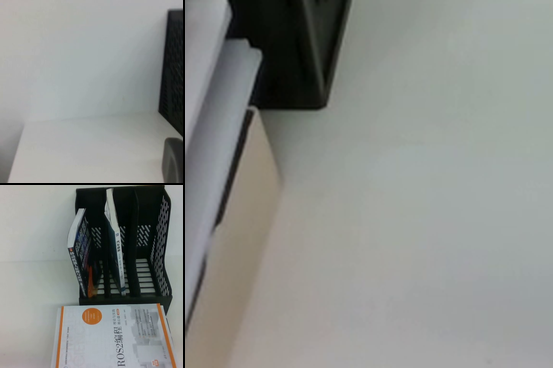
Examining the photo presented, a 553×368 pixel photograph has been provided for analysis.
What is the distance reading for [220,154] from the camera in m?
0.369

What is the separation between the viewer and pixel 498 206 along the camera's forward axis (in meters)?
0.398

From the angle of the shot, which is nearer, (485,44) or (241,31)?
(241,31)

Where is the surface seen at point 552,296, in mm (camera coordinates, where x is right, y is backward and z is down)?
(59, -375, 37)

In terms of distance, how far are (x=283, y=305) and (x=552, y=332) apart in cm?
8.7

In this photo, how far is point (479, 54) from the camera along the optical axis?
0.440 meters

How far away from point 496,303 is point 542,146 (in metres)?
0.066

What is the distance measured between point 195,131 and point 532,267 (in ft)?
0.382

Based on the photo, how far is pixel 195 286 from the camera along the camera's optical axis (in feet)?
1.137

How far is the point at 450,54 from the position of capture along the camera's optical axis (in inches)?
17.38

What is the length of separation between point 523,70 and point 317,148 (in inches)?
3.24

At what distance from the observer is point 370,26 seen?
454 millimetres

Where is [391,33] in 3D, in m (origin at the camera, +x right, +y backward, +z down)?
(0.008, -0.451, -0.058)

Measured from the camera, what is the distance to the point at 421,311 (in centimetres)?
37.8

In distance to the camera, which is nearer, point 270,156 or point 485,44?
point 270,156

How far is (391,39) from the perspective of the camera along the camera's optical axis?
449 mm

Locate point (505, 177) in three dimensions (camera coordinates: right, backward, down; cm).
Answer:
(4.8, -40.5, -0.2)

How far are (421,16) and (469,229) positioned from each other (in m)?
0.102

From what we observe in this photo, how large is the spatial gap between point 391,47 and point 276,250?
9.8 cm

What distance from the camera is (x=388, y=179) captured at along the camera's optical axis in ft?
1.346
